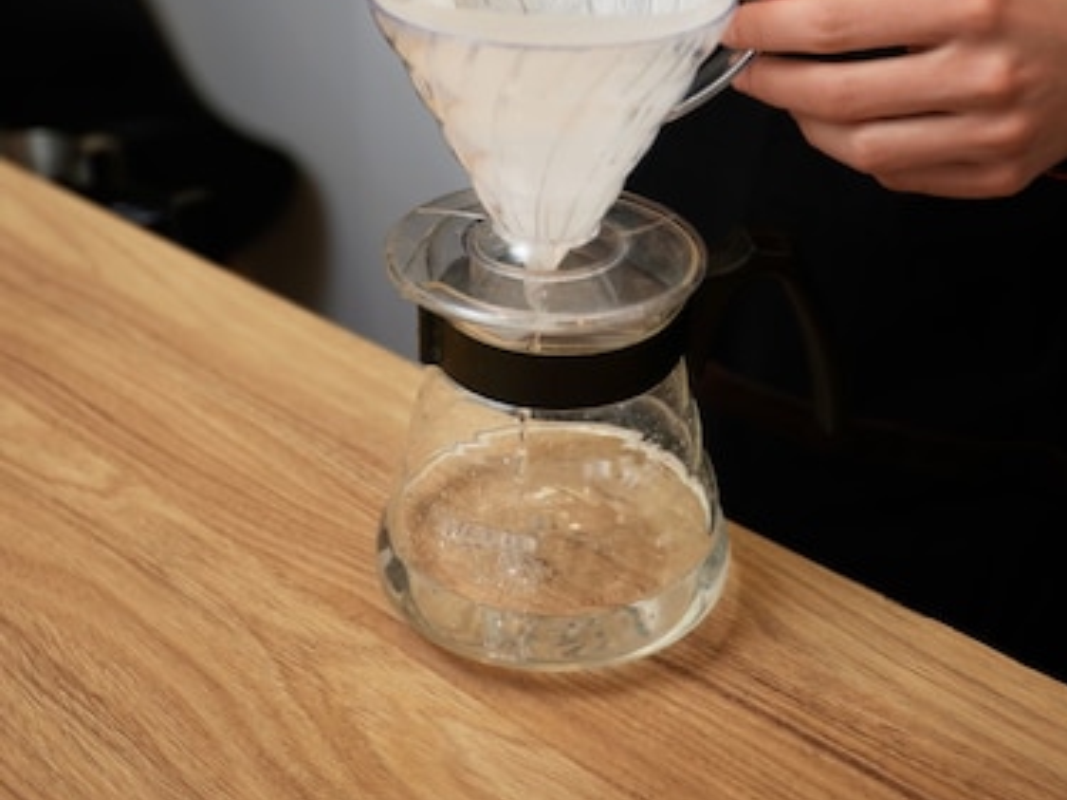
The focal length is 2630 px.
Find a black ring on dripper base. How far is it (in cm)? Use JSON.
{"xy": [550, 368], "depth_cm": 80.7}
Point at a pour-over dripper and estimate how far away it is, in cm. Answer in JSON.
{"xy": [547, 49], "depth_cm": 74.9}
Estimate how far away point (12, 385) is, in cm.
95.3
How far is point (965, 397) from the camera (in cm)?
110.7
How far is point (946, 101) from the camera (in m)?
0.824
